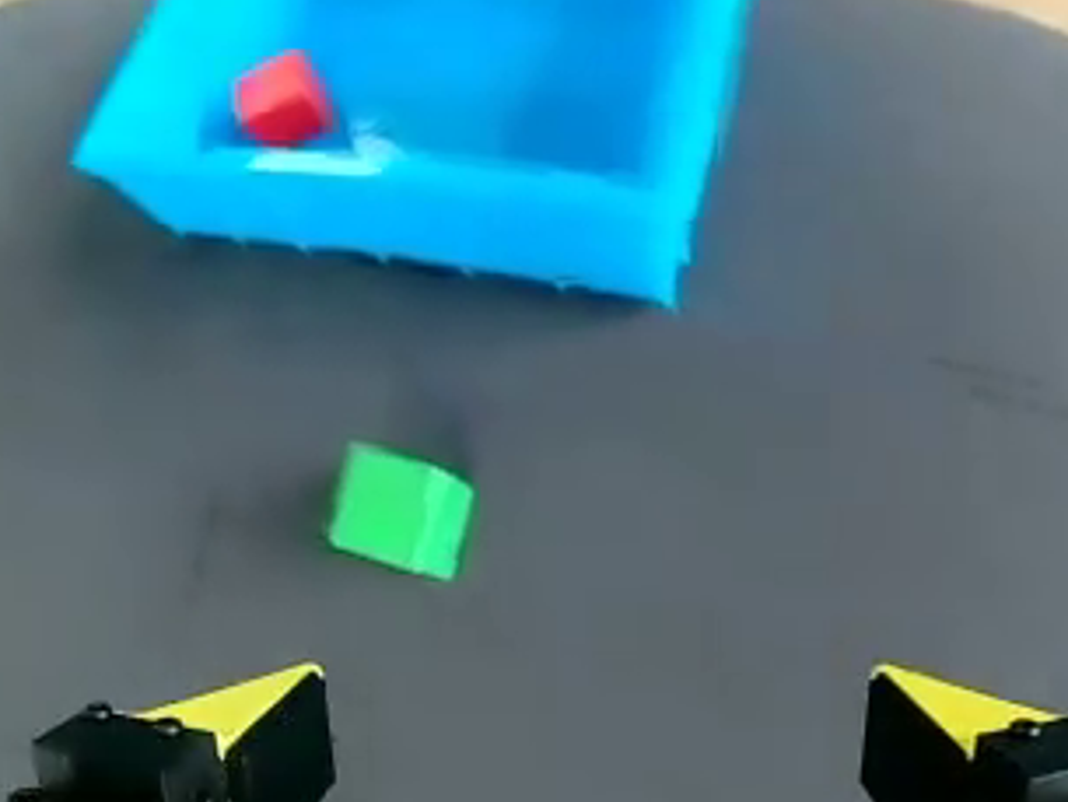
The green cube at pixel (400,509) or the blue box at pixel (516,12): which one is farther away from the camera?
blue box
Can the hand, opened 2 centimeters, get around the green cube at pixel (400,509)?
no
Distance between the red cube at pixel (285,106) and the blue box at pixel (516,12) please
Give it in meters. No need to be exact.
0.11
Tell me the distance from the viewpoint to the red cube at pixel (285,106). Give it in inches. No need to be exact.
10
